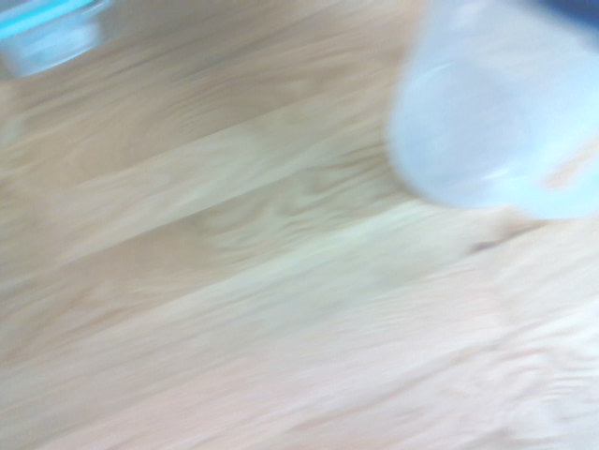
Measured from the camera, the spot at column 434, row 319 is 0.363 m away.
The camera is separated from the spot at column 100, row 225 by 0.373 m.
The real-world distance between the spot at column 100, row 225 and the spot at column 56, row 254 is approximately 0.032 m.
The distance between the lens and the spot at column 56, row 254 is 0.367 m.
